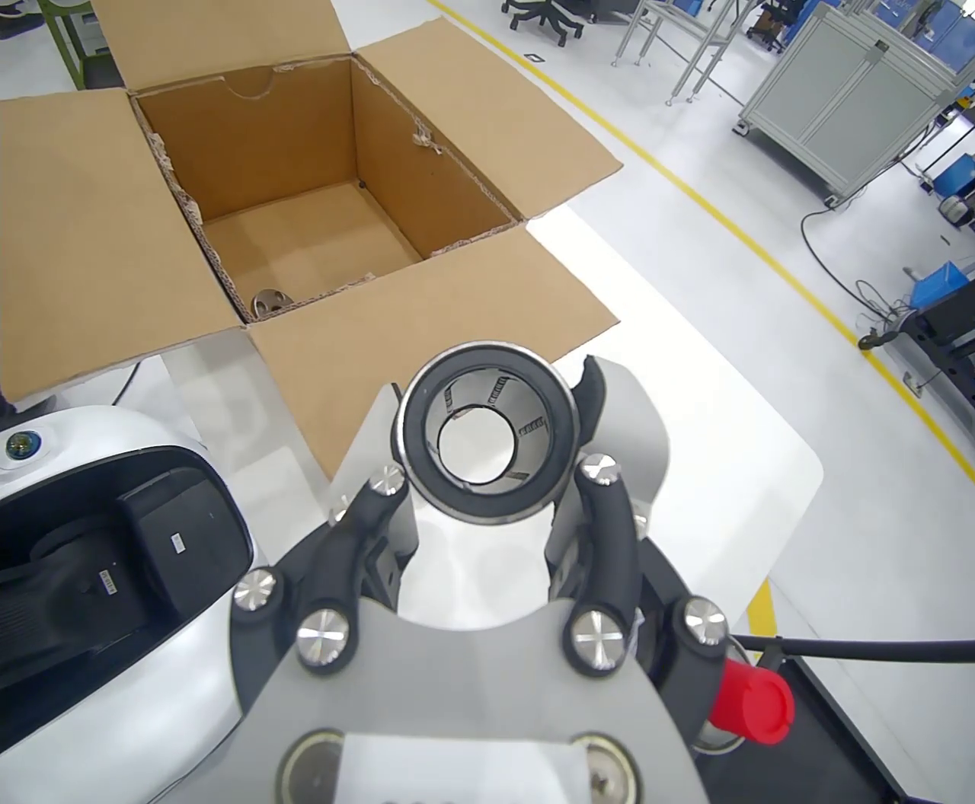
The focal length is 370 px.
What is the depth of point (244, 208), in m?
0.46
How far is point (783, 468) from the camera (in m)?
0.45
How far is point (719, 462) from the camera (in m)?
0.43
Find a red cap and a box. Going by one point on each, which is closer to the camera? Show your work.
Red cap: at (751, 701), depth ≈ 15.7 cm
Box: at (304, 138), depth ≈ 43.6 cm
Compare the depths: 15.7 < 43.6
Closer to the camera: red cap
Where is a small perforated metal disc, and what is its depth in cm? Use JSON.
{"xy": [267, 299], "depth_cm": 37.9}
